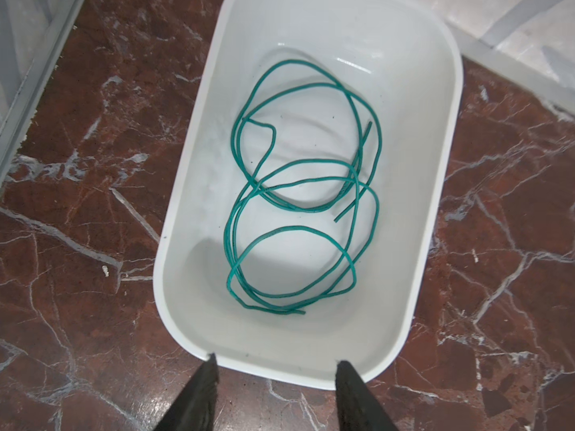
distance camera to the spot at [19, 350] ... 202 mm
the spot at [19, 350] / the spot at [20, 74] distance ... 234 mm
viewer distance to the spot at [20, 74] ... 249 mm
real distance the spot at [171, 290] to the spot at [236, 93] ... 147 mm
